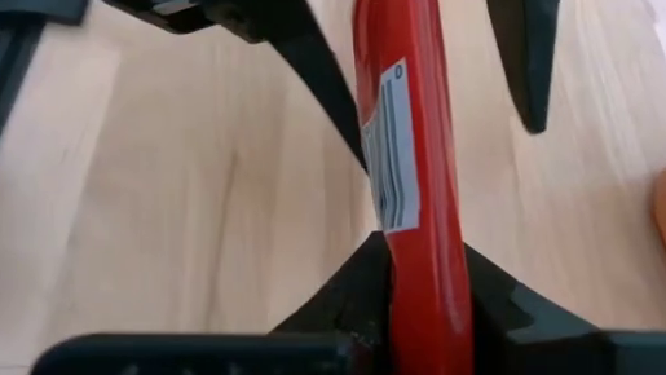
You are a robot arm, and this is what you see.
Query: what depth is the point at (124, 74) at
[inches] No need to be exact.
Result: 9 in
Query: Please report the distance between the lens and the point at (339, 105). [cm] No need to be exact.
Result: 14 cm
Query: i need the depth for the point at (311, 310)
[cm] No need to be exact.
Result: 7 cm
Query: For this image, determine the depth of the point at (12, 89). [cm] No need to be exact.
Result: 23 cm
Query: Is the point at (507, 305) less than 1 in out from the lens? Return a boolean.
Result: false
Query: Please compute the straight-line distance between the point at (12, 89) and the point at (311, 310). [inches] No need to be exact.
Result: 9 in
